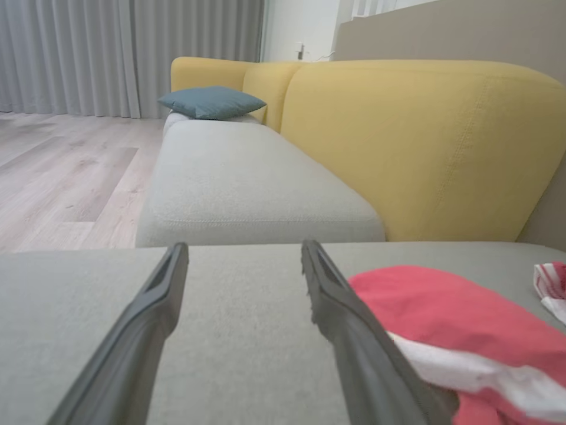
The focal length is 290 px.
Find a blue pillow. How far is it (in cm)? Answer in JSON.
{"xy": [217, 102], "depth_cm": 156.6}
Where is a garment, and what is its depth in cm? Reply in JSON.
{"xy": [480, 347], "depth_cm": 20.4}
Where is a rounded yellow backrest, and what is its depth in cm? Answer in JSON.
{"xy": [440, 133], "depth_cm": 56.8}
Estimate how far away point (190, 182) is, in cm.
67.8
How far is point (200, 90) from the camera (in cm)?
172.8
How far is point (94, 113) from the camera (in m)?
3.265
